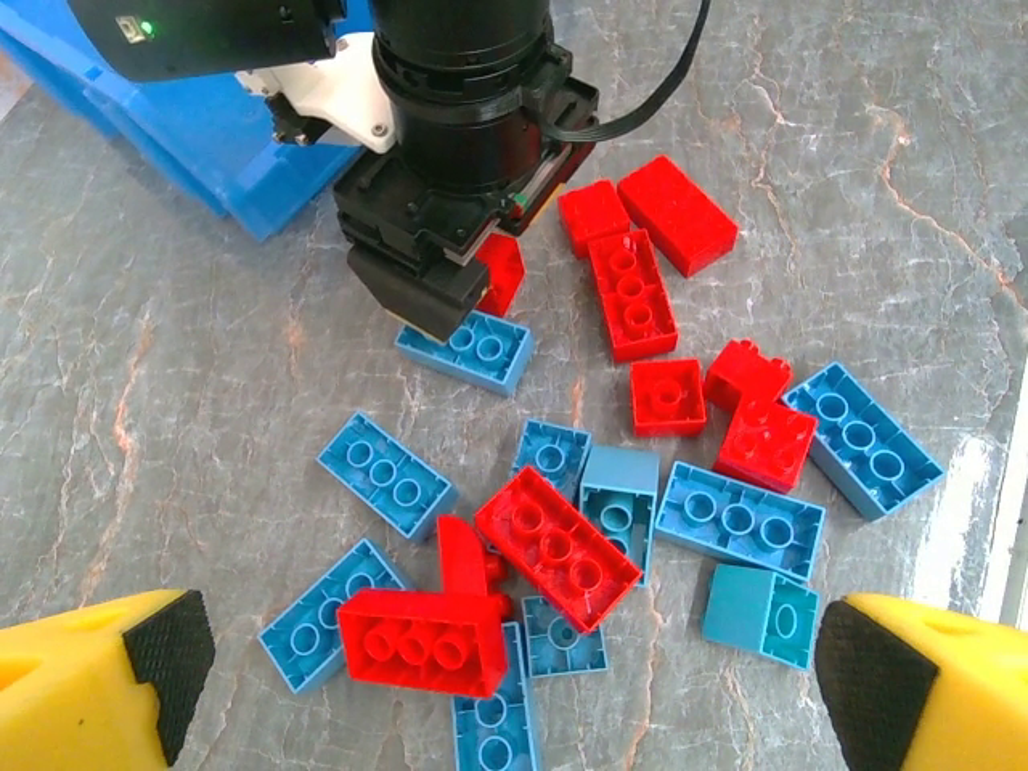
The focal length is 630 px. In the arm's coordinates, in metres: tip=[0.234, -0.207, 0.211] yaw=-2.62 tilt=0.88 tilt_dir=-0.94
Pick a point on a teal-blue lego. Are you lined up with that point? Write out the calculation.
Teal-blue lego: pixel (762, 614)
Going straight down, the gripper lands at: (581, 652)
Gap right in the image ≈ 0.071 m
Gap up in the image ≈ 0.012 m
Image right, in the arm's axes = (cos(yaw), sin(yaw)) = (cos(-2.62), sin(-2.62)) = (-0.867, -0.498)
Image up, in the arm's axes = (-sin(yaw), cos(yaw)) = (0.498, -0.867)
Move = gap right × image right + gap up × image up = 0.071 × (-0.867, -0.498) + 0.012 × (0.498, -0.867) = (-0.056, -0.046) m
Goal = tip + move = (0.234, -0.207) + (-0.056, -0.046) = (0.178, -0.253) m
Length of the move = √((-0.056)² + (-0.046)²) = 0.072 m
Lined up (within 0.02 m)? 0.072 ≥ 0.02, so no
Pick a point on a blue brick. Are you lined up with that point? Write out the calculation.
Blue brick: pixel (861, 448)
Going straight down, the gripper lands at: (581, 652)
Gap right in the image ≈ 0.124 m
Gap up in the image ≈ 0.079 m
Image right, in the arm's axes = (cos(yaw), sin(yaw)) = (cos(-2.62), sin(-2.62)) = (-0.867, -0.498)
Image up, in the arm's axes = (-sin(yaw), cos(yaw)) = (0.498, -0.867)
Move = gap right × image right + gap up × image up = 0.124 × (-0.867, -0.498) + 0.079 × (0.498, -0.867) = (-0.068, -0.130) m
Goal = tip + move = (0.234, -0.207) + (-0.068, -0.130) = (0.166, -0.337) m
Length of the move = √((-0.068)² + (-0.130)²) = 0.147 m
Lined up (within 0.02 m)? 0.147 ≥ 0.02, so no
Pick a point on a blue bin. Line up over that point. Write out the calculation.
Blue bin: pixel (277, 188)
Going straight down, the gripper lands at: (581, 652)
Gap right in the image ≈ -0.158 m
Gap up in the image ≈ 0.242 m
Image right, in the arm's axes = (cos(yaw), sin(yaw)) = (cos(-2.62), sin(-2.62)) = (-0.867, -0.498)
Image up, in the arm's axes = (-sin(yaw), cos(yaw)) = (0.498, -0.867)
Move = gap right × image right + gap up × image up = -0.158 × (-0.867, -0.498) + 0.242 × (0.498, -0.867) = (0.258, -0.131) m
Goal = tip + move = (0.234, -0.207) + (0.258, -0.131) = (0.492, -0.338) m
Length of the move = √(0.258² + (-0.131)²) = 0.289 m
Lined up already (within 0.02 m)? 0.289 ≥ 0.02, so no
